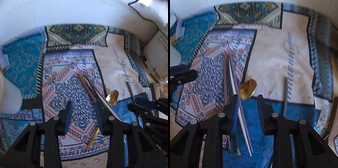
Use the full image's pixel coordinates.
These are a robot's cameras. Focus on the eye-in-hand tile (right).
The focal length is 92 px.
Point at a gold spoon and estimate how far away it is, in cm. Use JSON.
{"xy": [248, 88], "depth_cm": 18.5}
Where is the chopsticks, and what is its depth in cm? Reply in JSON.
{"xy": [233, 84], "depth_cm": 20.0}
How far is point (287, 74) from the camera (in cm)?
19.6
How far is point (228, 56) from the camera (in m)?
0.235
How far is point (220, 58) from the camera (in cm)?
23.8
